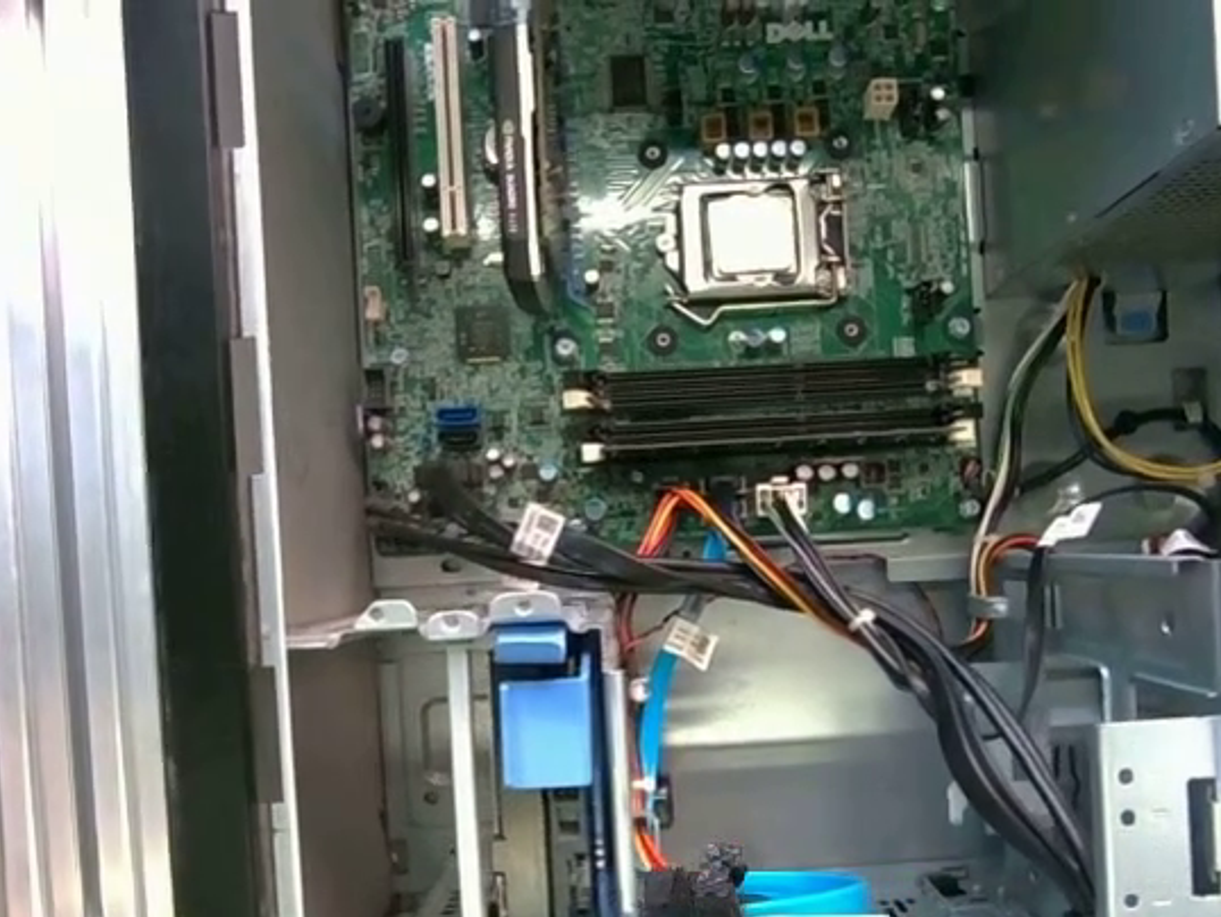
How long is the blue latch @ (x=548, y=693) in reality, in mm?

40mm.

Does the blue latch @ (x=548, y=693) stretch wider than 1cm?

Yes.

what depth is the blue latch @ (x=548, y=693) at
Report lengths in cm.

22cm.

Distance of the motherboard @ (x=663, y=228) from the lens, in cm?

36cm.

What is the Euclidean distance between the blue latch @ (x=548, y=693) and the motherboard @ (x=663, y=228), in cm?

22cm.

